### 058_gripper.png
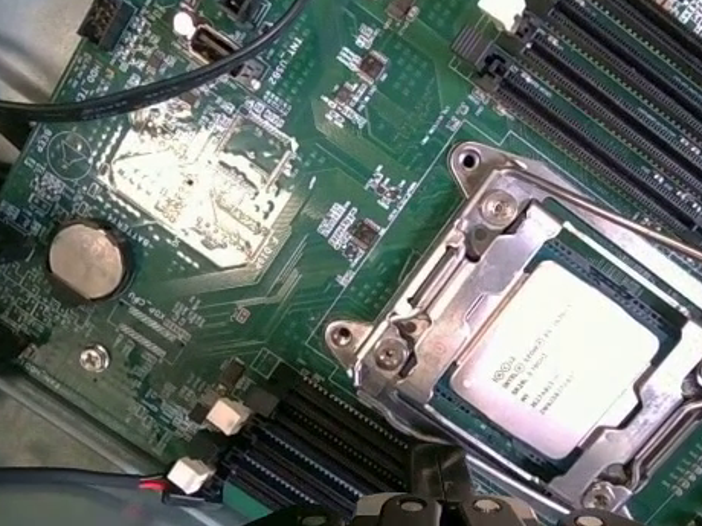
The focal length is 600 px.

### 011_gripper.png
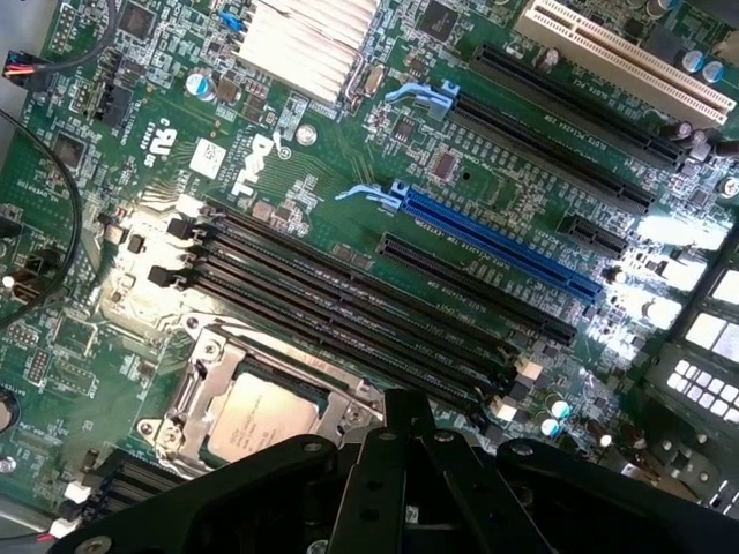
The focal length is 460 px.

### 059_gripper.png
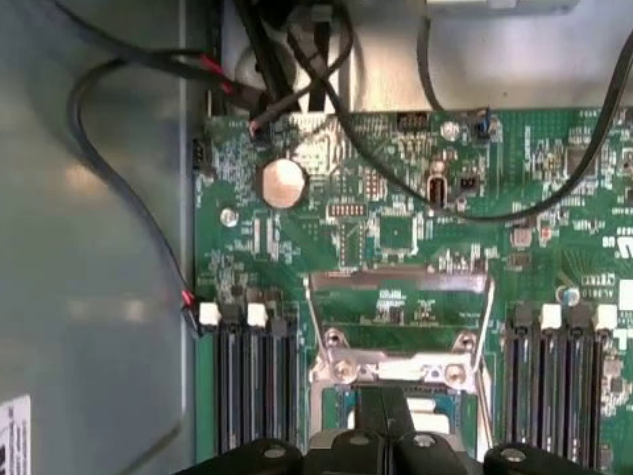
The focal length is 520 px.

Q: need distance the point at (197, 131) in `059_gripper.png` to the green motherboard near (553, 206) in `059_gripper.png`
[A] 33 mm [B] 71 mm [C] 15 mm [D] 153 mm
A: D
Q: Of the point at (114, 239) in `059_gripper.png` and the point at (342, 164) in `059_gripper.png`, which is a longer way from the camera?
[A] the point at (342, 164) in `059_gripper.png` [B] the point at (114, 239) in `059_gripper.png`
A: A
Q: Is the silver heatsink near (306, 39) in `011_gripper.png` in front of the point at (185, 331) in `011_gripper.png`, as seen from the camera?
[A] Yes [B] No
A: A
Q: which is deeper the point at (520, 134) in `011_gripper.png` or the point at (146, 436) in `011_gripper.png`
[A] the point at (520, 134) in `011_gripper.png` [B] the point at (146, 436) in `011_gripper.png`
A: B
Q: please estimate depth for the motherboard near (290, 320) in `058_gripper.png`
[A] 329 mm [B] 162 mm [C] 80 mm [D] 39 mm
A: B
